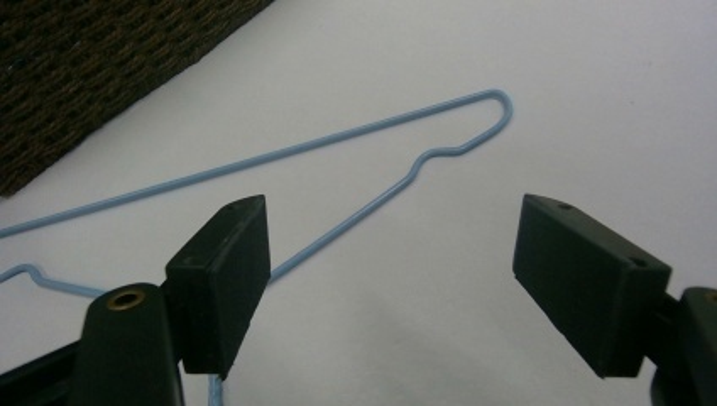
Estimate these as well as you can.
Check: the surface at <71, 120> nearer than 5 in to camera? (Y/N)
N

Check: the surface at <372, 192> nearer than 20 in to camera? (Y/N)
Y

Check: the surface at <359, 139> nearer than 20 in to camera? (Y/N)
Y

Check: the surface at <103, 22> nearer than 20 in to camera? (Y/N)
Y

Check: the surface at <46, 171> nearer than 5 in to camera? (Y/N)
N

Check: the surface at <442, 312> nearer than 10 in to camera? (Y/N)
Y

